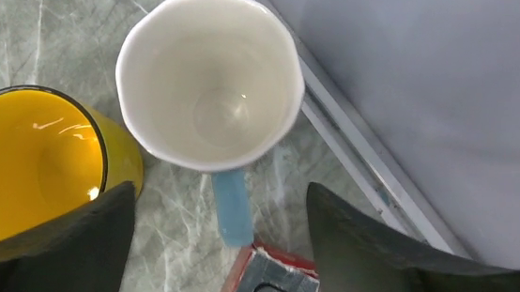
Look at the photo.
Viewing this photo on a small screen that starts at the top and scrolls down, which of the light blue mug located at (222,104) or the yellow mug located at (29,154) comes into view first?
The light blue mug

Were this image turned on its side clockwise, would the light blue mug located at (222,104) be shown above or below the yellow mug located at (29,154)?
Below

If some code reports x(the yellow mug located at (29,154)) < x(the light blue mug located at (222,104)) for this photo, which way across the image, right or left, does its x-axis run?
Right

